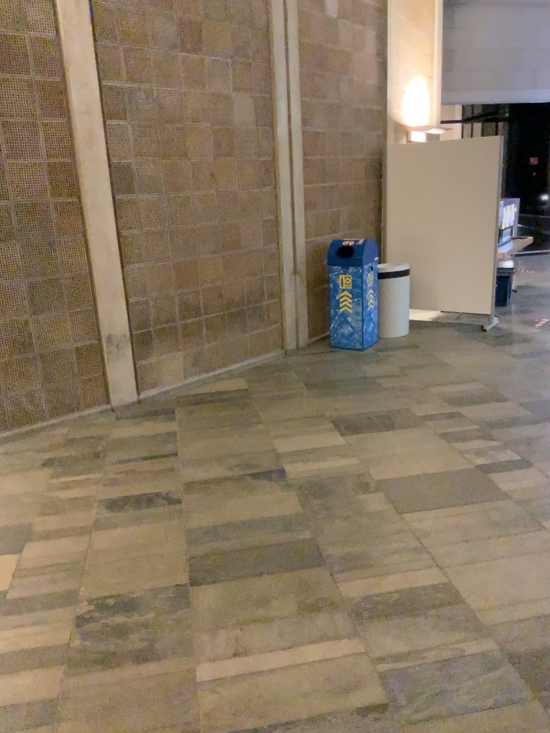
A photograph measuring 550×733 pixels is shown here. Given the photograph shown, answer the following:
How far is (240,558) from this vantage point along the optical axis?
2.72 m

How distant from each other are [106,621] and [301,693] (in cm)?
83

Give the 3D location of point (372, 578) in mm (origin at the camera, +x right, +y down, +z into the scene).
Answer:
(411, 917, 2531)

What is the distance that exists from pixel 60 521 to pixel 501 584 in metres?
2.11

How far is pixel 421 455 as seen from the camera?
3625mm

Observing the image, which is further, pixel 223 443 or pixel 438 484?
pixel 223 443

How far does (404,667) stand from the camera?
2.07 meters

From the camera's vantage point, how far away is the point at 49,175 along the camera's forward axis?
4.02 meters

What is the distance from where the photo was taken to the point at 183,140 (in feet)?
15.5

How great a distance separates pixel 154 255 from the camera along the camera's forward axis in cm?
471

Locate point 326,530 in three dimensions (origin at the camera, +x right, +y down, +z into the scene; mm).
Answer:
(253, 822, 2914)

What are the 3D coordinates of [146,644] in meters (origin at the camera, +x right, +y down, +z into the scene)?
(-0.47, 1.05, 2.23)

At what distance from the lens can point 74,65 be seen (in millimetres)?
4000

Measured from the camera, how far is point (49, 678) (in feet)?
6.86

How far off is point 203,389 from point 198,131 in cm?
205

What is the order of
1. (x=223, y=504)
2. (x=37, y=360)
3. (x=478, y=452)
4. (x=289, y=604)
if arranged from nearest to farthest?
(x=289, y=604), (x=223, y=504), (x=478, y=452), (x=37, y=360)

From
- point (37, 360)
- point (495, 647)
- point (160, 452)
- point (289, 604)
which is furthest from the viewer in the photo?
point (37, 360)

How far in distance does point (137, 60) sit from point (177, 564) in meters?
3.49

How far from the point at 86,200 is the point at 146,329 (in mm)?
1064

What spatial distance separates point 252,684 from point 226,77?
4.48 meters

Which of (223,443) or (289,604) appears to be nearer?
(289,604)

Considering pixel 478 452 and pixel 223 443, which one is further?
pixel 223 443

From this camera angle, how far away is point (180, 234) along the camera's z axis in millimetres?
4840
